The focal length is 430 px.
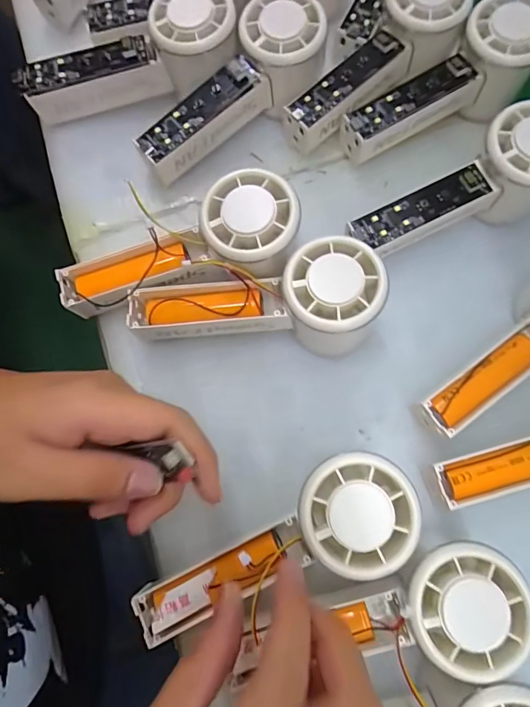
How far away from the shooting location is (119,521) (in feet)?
1.298

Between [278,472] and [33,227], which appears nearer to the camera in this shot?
[278,472]

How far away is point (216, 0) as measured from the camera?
0.937 ft

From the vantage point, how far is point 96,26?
31.5 cm

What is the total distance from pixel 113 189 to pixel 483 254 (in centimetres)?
26.8

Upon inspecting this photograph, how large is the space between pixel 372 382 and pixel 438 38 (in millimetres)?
247

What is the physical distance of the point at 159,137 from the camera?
290mm

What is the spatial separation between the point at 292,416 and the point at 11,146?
3.011ft

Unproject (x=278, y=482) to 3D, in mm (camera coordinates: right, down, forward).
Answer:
(9, 81, 271)

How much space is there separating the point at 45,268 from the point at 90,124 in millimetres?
924

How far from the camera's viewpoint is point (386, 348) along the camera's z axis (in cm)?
28.7

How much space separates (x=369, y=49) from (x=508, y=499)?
315 mm

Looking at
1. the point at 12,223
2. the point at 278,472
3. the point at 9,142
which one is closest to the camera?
the point at 278,472

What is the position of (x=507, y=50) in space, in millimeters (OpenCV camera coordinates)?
(161, -202, 283)

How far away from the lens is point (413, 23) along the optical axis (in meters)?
0.290

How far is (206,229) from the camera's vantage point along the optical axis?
0.818ft

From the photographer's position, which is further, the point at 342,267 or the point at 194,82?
the point at 194,82

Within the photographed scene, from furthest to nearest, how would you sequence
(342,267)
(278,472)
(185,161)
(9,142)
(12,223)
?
1. (12,223)
2. (9,142)
3. (185,161)
4. (278,472)
5. (342,267)

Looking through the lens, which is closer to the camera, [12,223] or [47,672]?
[47,672]

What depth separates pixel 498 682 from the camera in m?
0.193

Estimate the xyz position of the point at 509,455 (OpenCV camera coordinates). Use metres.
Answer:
(0.140, 0.058, 0.244)

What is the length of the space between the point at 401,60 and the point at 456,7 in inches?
1.71

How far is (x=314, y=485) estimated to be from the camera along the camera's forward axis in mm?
212
